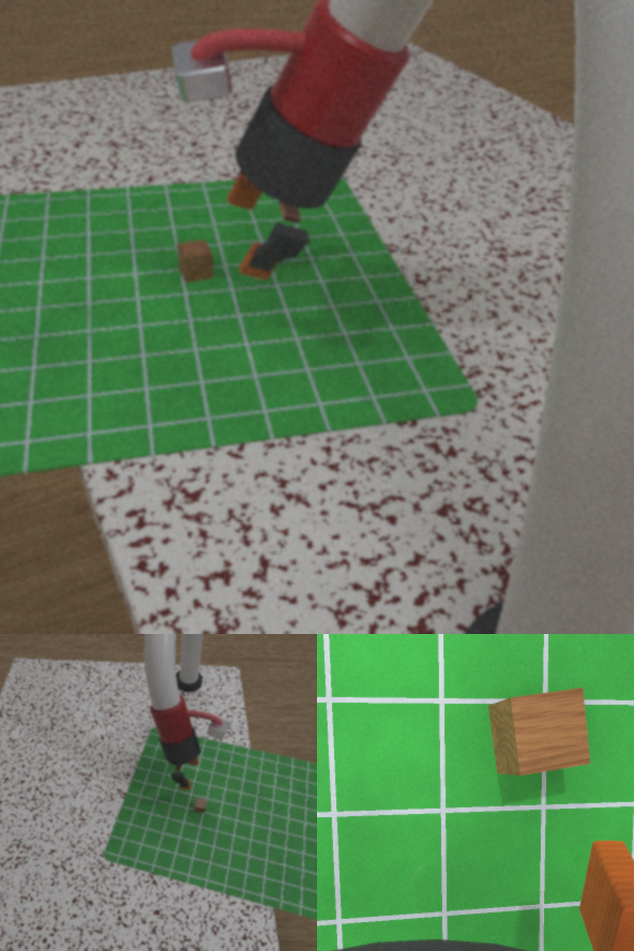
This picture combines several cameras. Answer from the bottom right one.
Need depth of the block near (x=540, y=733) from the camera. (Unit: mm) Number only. 182
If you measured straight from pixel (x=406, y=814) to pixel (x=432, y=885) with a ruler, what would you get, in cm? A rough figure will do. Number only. 3
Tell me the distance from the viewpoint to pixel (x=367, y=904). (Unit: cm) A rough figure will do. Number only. 20
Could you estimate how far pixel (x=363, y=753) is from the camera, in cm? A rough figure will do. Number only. 19
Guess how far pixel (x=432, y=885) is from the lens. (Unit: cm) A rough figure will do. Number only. 20
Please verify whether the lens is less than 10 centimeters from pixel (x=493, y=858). no
